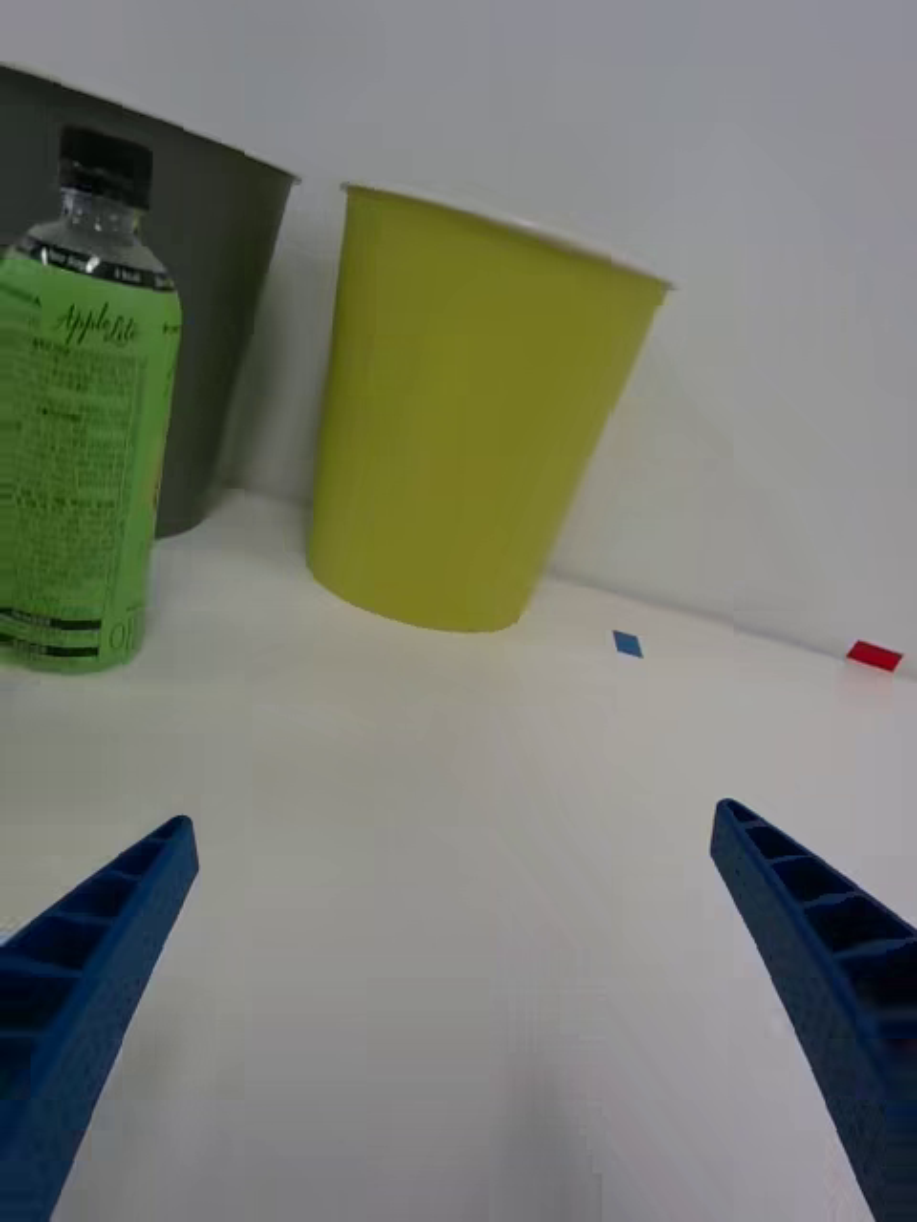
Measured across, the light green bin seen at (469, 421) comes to 16 centimetres.
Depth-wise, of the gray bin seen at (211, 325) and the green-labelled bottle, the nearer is the green-labelled bottle.
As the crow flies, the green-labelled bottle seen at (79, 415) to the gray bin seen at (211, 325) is 18 centimetres.
